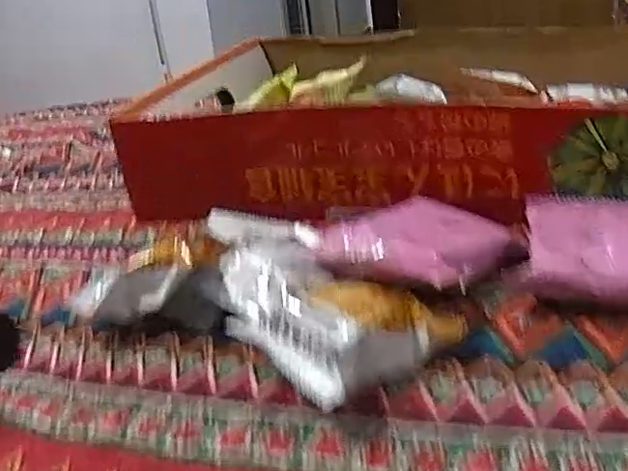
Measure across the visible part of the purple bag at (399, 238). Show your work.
Actual size ≈ 8.3 cm
Opposite edges: (326, 228), (512, 255)
Apparent size = √((512 − 326)² + (255 − 228)²) = 188 px
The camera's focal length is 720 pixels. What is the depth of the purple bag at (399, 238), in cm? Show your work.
Depth = focal length × actual size ÷ apparent size = 720 × 8.3 ÷ 188 = 31.8 cm
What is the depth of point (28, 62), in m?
2.791
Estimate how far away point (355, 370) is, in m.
0.247
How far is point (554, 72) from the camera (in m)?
0.516
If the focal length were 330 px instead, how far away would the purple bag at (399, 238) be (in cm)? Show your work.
Depth = focal length × actual size ÷ apparent size = 330 × 8.3 ÷ 188 = 14.6 cm
